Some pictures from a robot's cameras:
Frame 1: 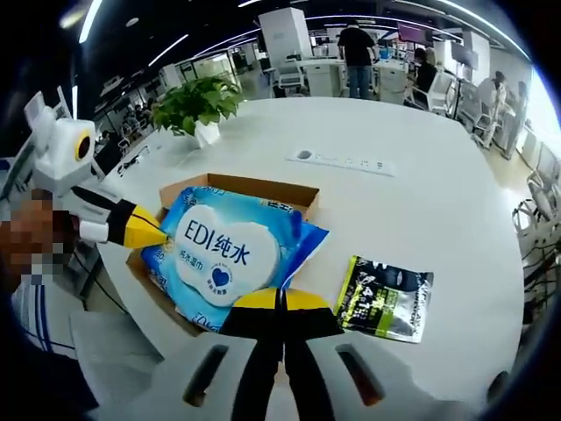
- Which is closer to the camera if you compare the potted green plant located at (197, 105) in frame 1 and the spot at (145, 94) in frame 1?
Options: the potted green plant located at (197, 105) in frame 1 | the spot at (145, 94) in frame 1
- the potted green plant located at (197, 105) in frame 1
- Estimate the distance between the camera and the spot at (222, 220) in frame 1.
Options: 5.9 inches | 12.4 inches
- 5.9 inches
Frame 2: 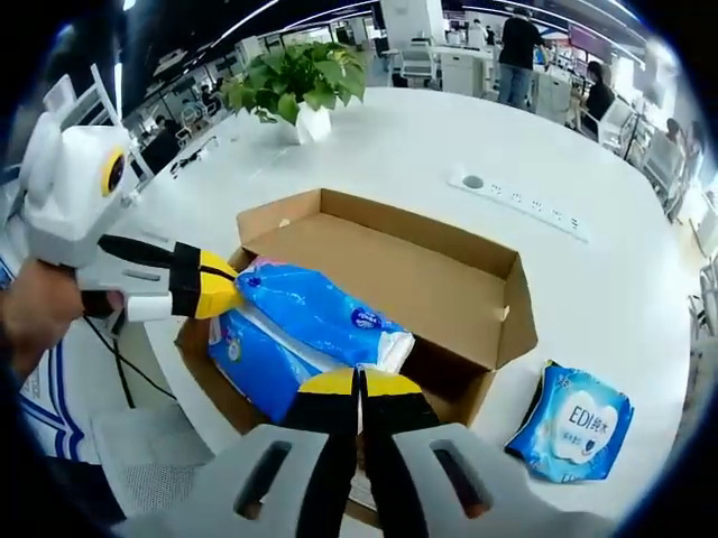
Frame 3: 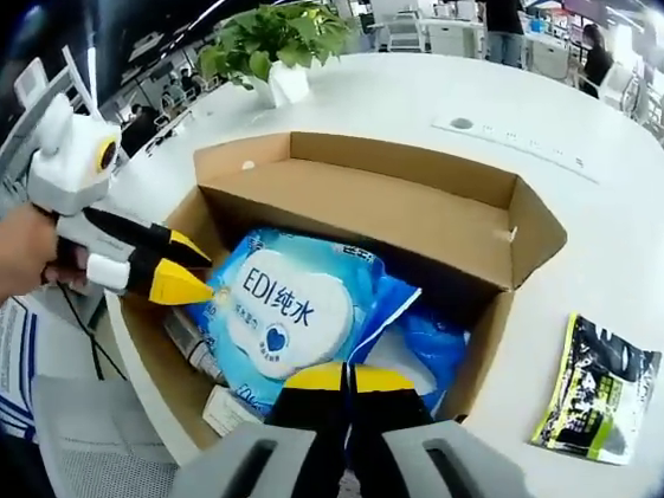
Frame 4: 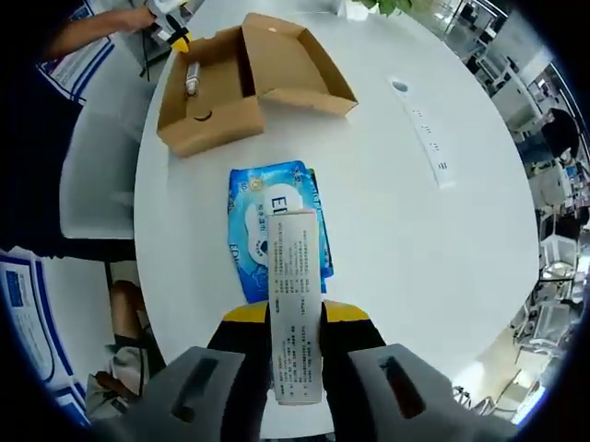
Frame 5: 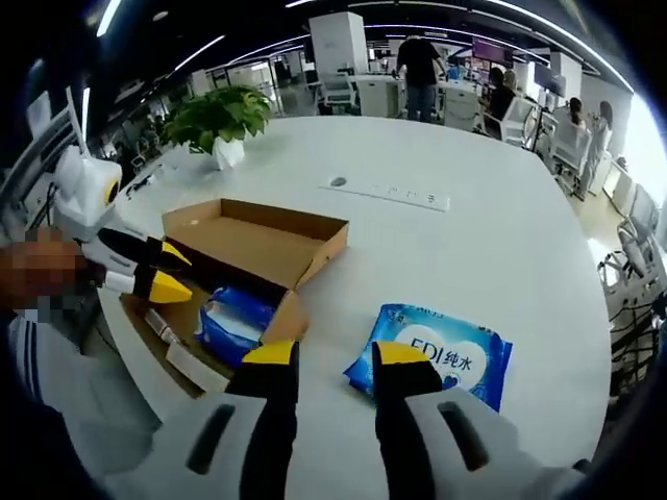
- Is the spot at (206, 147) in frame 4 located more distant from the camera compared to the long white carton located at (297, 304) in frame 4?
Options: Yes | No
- Yes
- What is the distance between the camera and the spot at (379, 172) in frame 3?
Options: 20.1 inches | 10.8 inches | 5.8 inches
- 10.8 inches
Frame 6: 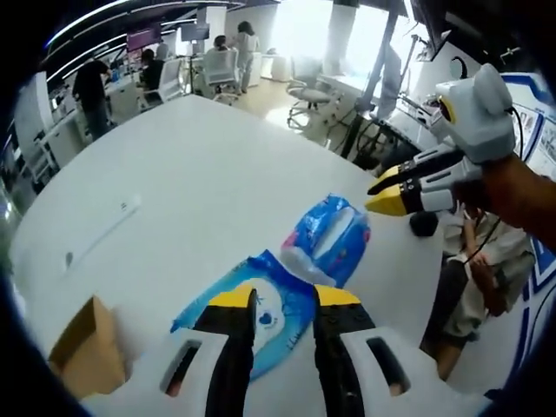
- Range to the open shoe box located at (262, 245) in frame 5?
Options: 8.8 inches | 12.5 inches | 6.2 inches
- 12.5 inches
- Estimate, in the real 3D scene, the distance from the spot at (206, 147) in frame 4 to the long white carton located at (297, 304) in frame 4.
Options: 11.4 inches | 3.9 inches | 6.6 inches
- 11.4 inches
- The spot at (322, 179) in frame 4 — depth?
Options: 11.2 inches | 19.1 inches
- 11.2 inches
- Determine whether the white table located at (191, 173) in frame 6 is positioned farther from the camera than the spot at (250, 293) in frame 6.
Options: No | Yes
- Yes
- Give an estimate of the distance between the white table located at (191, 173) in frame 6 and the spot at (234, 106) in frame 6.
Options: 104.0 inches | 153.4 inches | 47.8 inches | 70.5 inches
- 104.0 inches
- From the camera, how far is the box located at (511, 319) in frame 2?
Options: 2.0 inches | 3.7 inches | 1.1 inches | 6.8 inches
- 6.8 inches
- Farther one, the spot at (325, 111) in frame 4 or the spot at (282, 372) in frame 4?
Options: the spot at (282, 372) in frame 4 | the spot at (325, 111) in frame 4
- the spot at (325, 111) in frame 4
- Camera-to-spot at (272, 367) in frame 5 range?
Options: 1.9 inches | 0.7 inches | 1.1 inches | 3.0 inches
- 3.0 inches
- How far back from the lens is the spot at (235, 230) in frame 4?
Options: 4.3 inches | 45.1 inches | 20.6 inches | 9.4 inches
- 9.4 inches
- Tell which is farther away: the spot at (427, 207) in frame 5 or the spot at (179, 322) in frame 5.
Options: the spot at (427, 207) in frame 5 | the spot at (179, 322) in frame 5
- the spot at (427, 207) in frame 5
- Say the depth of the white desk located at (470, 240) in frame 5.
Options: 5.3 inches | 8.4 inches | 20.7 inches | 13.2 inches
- 13.2 inches
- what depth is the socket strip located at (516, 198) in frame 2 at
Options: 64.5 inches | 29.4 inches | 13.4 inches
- 13.4 inches
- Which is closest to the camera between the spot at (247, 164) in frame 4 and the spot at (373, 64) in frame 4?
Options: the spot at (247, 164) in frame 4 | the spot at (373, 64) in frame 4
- the spot at (247, 164) in frame 4
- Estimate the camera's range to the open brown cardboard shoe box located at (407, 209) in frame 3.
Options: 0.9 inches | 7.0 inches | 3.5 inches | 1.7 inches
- 7.0 inches
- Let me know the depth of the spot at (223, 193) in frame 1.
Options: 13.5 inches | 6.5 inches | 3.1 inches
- 6.5 inches
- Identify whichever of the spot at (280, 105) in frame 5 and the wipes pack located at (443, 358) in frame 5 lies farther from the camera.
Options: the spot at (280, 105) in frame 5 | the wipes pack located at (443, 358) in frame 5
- the spot at (280, 105) in frame 5
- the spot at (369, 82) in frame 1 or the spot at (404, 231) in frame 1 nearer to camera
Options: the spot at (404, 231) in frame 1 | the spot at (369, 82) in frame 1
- the spot at (404, 231) in frame 1
